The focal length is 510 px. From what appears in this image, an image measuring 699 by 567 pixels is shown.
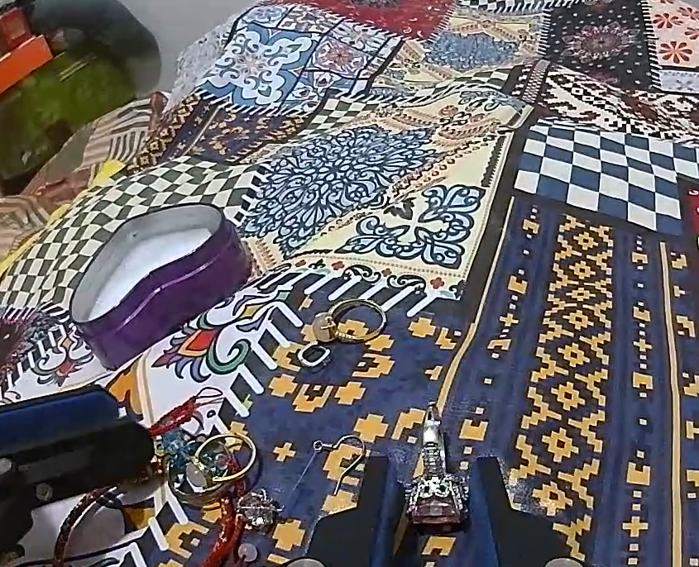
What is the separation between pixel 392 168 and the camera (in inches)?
11.60

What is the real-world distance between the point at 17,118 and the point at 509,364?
1.707 metres

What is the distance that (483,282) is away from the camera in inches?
7.23

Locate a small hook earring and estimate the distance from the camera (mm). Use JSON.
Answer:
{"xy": [346, 455], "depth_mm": 135}

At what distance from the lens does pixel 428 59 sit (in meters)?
0.574

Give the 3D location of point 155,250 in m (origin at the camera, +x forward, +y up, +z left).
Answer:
(0.287, 0.021, 0.114)

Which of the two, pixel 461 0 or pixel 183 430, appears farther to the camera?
pixel 461 0

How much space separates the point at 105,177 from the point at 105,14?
1.150m

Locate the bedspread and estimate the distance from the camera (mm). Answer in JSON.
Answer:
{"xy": [605, 264], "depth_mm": 192}

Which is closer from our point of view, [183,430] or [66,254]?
[183,430]

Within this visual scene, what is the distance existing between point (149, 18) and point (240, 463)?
5.843ft

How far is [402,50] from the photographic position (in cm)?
58.7

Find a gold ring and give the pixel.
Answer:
(350, 322)

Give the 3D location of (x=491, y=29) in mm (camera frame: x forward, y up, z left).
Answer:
(628, 358, -182)

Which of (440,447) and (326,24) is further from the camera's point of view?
(326,24)

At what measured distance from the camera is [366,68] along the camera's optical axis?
1.798 ft

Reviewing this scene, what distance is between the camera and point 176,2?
4.686 ft

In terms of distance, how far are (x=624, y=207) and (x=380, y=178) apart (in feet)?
0.449

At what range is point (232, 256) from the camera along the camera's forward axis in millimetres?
261

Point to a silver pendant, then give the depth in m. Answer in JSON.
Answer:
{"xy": [435, 488], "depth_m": 0.113}

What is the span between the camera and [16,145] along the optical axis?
1.402 meters
